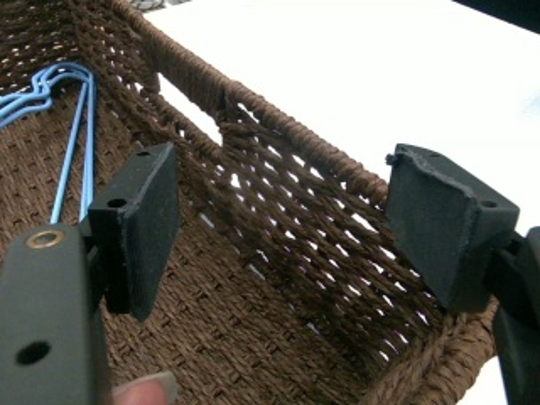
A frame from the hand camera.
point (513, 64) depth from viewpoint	451 mm
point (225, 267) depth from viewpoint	238 mm
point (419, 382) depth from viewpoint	102 mm
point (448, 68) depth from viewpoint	435 mm
